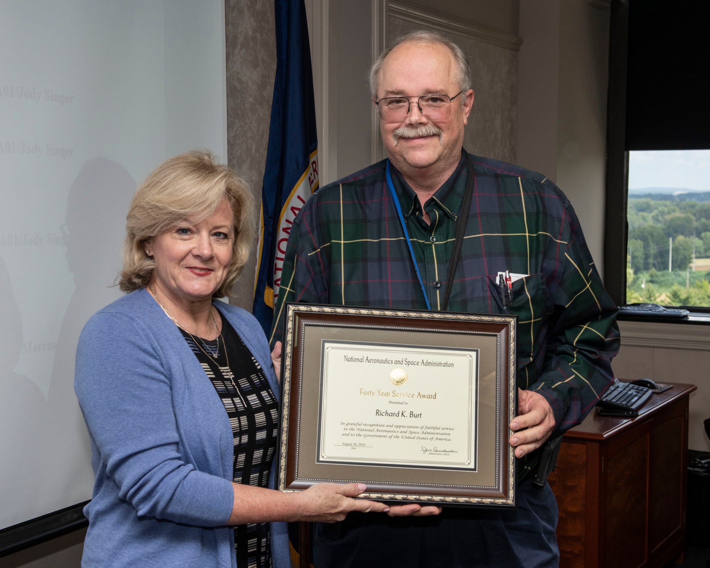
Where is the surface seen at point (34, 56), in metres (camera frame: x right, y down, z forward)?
(-0.84, -0.60, 1.77)

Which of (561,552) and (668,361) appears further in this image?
(668,361)

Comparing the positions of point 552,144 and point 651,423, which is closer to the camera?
point 651,423

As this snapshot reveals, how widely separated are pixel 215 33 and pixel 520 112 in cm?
257

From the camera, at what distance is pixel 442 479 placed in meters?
1.21

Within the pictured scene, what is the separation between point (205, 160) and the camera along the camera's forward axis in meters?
1.39

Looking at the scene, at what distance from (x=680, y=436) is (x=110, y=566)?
9.69ft

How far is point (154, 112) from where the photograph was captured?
2195 mm

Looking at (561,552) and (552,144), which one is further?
(552,144)

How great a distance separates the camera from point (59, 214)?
1.84 metres

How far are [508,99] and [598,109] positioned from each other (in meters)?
0.75

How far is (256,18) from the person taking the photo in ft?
8.78

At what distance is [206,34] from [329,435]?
1.69 metres

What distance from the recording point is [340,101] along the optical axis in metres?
2.94

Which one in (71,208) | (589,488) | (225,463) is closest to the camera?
(225,463)

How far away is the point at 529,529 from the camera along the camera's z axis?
141cm

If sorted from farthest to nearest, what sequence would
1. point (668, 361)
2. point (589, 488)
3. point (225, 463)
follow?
point (668, 361), point (589, 488), point (225, 463)

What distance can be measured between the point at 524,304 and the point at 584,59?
12.0ft

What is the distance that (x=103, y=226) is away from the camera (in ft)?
6.49

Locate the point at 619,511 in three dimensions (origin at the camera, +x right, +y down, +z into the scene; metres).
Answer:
(1.06, 0.91, 2.72)

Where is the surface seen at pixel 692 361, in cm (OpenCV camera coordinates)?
(205, 47, 411)

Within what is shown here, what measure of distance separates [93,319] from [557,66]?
3767 mm

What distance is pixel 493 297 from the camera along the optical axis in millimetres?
1380
